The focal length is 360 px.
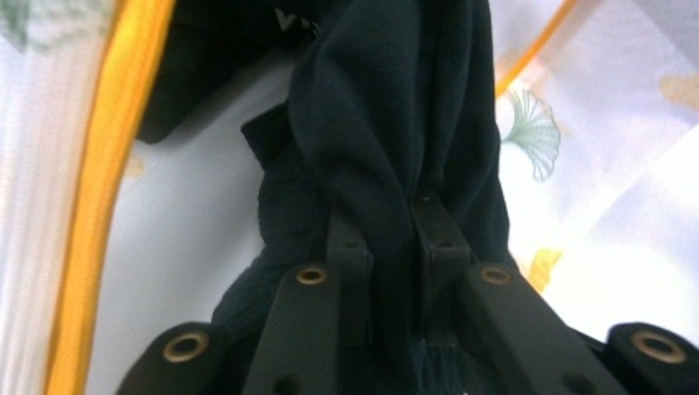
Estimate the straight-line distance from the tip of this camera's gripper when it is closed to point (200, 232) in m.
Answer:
0.070

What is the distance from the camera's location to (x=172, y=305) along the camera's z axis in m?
0.126

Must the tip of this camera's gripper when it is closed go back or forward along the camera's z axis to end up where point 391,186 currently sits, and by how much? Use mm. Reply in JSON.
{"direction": "back", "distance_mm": 28}

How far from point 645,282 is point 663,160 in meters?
0.097

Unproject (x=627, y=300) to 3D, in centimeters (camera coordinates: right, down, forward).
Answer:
(16.2, 6.0, 20.8)

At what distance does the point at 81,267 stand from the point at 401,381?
7.3 centimetres

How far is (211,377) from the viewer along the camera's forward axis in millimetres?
53

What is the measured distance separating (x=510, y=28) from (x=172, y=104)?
210mm

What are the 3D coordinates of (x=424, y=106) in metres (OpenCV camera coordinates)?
(0.020, -0.024, 0.095)

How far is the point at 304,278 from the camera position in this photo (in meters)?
0.071

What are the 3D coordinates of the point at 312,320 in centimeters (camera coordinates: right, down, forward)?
(-0.6, 2.0, 5.9)

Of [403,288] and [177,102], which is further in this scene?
[177,102]

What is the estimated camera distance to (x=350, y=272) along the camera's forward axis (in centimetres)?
7.6

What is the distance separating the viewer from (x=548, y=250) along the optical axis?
7.69 inches

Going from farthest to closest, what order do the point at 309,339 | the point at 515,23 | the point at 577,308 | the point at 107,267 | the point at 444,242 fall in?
the point at 515,23, the point at 577,308, the point at 107,267, the point at 444,242, the point at 309,339

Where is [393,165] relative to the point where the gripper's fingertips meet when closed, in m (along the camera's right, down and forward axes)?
(0.001, -0.016, -0.024)

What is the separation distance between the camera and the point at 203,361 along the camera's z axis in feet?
0.181

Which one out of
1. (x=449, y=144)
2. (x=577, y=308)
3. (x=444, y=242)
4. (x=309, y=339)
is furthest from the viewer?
(x=577, y=308)

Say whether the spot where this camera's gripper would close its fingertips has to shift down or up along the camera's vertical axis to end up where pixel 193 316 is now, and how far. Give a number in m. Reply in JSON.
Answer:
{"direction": "down", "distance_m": 0.035}

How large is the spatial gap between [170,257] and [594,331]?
0.703 feet

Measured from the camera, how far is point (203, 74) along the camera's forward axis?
0.131m

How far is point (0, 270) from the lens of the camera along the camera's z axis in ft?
0.210

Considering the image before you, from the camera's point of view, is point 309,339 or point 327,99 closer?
point 309,339

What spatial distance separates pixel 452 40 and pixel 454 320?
6.9 cm

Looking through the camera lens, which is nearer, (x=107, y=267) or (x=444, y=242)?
(x=444, y=242)

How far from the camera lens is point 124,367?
117 millimetres

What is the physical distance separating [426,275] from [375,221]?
0.66 inches
